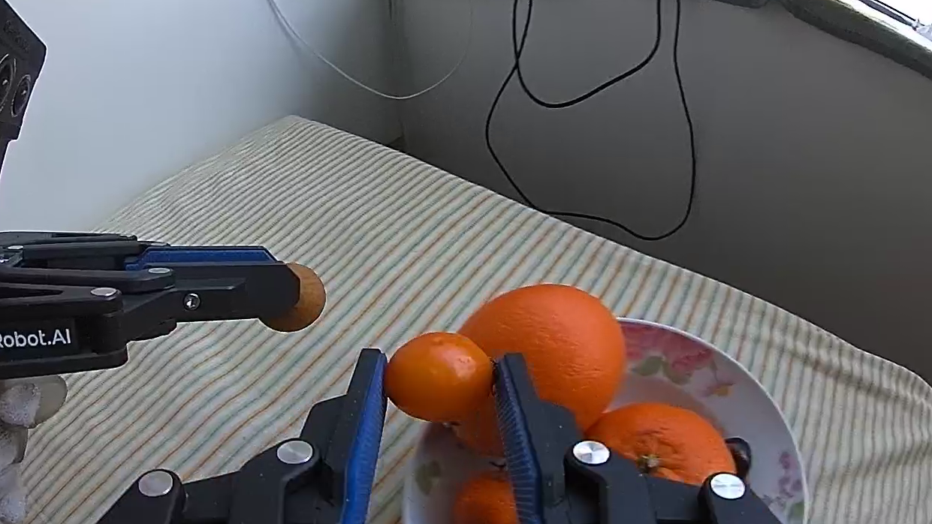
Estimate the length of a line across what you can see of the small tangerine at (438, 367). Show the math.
Physical size: about 2.3 cm
Opposite edges: (436, 421), (441, 331)
Size in pixels = sqrt((441 - 436)^2 + (421 - 331)^2) = 90 px
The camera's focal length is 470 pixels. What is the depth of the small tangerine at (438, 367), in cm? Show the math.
Distance = focal length * physical size / size in pixels = 470 * 2.3 / 90 = 12.0 cm
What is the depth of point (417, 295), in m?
0.279
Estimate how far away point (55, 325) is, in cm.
7.4
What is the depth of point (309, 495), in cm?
7.1
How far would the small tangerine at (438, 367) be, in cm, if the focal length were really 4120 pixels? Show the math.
Distance = focal length * physical size / size in pixels = 4120 * 2.3 / 90 = 105.3 cm
